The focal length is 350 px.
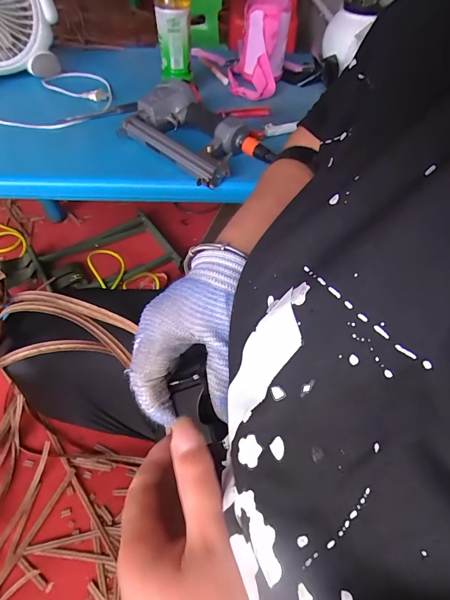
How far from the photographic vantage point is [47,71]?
0.758 metres

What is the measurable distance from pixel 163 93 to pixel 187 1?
208mm

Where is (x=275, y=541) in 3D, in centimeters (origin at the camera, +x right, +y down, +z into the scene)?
(1.8, 8.9, 12.8)

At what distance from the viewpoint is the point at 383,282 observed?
136 mm

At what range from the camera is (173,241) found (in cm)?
125.1

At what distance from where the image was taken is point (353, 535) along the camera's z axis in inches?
4.63

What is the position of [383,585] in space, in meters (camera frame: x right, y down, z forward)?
(0.048, 0.086, 0.105)

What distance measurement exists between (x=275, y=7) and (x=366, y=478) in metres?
0.826

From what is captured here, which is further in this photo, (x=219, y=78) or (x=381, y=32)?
(x=219, y=78)

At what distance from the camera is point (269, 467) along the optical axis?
0.144m

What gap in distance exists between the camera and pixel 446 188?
0.128 meters

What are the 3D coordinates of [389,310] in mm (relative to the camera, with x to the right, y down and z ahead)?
(63, 4, 134)

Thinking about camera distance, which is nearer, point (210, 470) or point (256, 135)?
point (210, 470)

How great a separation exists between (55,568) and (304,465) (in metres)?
0.760

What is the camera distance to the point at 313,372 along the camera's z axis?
0.475 ft

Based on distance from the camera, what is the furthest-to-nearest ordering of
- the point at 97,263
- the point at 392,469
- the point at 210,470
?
the point at 97,263, the point at 210,470, the point at 392,469

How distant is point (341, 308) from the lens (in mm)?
141

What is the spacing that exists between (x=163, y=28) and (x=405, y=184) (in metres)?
0.682

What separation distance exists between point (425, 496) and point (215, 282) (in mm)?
169

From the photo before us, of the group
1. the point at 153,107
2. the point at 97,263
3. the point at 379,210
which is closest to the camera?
the point at 379,210

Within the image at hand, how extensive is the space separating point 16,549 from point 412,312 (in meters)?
0.836

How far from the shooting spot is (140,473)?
21.8cm

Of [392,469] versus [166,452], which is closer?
[392,469]
